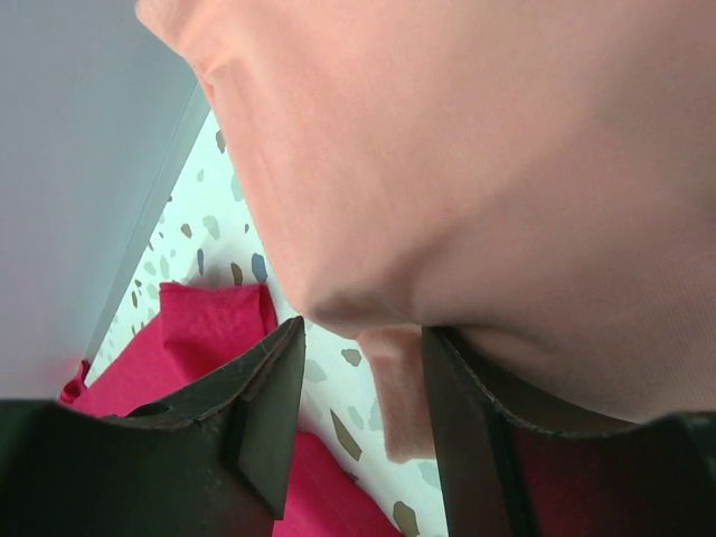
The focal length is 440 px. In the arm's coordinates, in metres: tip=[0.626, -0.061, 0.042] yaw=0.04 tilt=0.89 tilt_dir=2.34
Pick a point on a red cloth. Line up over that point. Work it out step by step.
Red cloth: pixel (203, 329)
Going straight down, the gripper lands at: (362, 328)
Offset right in the image ~ -0.101 m
Offset up in the image ~ -0.026 m
Image right, in the arm's axes = (cos(yaw), sin(yaw)) = (cos(0.04), sin(0.04)) = (0.999, 0.040)
Image up, in the arm's axes = (-sin(yaw), cos(yaw)) = (-0.040, 0.999)
Move = offset right * image right + offset up * image up = -0.101 * (0.999, 0.040) + (-0.026) * (-0.040, 0.999) = (-0.100, -0.030) m
Goal = tip + move = (0.626, -0.061) + (-0.100, -0.030) = (0.526, -0.091) m
Length of the move = sqrt((-0.100)**2 + (-0.030)**2) = 0.104 m
Lined up before the move (within 0.02 m)? 0.104 >= 0.02, so no
